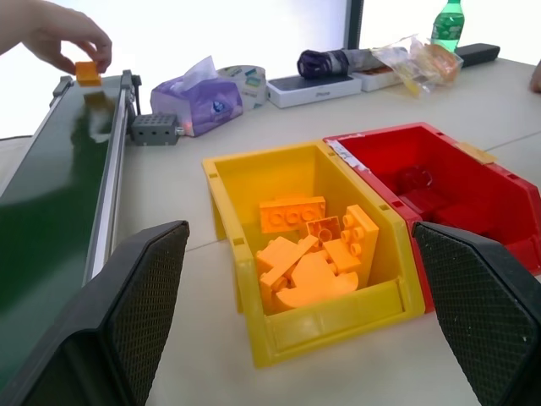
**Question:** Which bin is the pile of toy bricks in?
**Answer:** The toy bricks are in the yellow bin.

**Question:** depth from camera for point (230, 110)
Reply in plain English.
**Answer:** Point (230, 110) sits about 56.1cm away.

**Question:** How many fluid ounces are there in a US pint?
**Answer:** 16 fluid ounces

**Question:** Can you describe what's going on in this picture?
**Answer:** A hand is holding a small block over the end of a conveyor at the left of a pale table. Two open plastic bins stand side by side in the middle, one of them holding a pile of toy bricks. Behind them are a packet of tissues, a roll of tape, a bottle and some other odds and ends, and the dark gripper fingers show at the bottom corners.

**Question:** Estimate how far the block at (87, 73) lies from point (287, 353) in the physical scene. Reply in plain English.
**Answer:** I get 51.9cm.

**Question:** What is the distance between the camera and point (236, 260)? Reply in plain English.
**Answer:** 20.5cm from the camera.

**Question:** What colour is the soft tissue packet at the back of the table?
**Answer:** Purple, with some white

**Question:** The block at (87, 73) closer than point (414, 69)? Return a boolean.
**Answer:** True

